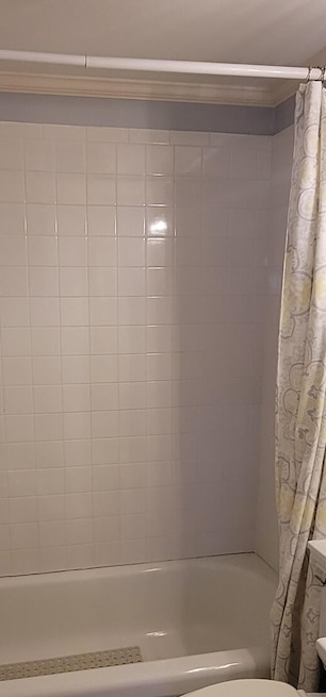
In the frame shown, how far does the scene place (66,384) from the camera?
2271mm

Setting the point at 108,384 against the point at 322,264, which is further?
the point at 108,384

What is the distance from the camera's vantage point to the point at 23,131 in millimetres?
2165

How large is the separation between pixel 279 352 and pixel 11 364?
102 centimetres

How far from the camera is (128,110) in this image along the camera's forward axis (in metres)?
2.27

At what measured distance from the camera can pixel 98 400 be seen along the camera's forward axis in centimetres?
231

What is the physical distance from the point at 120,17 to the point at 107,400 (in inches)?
49.8

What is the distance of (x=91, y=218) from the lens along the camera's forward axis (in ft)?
7.36

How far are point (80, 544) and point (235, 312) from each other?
1.13 m

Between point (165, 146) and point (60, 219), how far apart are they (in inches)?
19.1

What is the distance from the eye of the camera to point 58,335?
7.37 feet

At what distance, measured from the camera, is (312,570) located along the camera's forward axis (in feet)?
5.37

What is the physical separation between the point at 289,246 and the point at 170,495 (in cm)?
119

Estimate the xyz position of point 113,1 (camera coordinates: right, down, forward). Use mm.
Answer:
(-131, -881, 1615)

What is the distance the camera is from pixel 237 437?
8.13 feet

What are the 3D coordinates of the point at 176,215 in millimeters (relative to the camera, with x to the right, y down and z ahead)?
(47, -496, 2331)

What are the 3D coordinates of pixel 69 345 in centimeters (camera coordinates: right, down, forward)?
(-36, 0, 226)

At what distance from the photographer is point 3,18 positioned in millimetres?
1720

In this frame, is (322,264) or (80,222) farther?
(80,222)

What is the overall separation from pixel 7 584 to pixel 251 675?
1006 mm

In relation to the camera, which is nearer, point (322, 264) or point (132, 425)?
point (322, 264)
